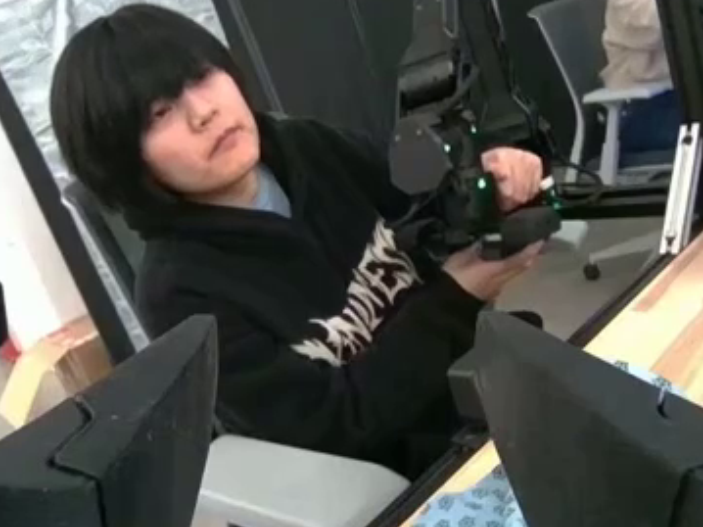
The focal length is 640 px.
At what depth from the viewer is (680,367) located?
511 millimetres

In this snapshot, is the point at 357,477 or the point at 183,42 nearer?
the point at 357,477

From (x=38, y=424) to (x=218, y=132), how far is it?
0.573m

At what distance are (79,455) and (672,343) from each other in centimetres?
56.2

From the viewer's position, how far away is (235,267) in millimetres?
619

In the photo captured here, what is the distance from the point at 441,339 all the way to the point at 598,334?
0.140 meters

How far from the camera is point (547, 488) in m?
0.084

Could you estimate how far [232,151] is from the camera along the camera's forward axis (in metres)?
0.625

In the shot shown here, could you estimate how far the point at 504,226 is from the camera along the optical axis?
55.5 cm

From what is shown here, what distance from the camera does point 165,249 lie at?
0.620 metres

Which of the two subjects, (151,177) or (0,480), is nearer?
(0,480)

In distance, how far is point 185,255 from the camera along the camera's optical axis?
0.614 m

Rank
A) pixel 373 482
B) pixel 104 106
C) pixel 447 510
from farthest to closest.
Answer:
pixel 104 106 → pixel 373 482 → pixel 447 510

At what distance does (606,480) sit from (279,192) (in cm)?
62.2

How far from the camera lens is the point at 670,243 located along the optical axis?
2.329 feet

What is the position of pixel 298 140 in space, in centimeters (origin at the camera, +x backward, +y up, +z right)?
(-70.2, 13.7, -6.0)

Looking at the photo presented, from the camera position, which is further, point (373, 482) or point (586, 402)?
point (373, 482)

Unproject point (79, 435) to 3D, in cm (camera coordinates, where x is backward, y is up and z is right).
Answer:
(-6.5, -1.8, -2.9)

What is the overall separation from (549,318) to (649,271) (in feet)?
0.384

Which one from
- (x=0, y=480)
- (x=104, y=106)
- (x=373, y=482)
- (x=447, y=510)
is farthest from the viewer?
(x=104, y=106)

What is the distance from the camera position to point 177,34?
0.611 metres

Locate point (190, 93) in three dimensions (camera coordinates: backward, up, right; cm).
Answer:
(-60.1, 16.5, -15.6)

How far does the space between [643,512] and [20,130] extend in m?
2.474
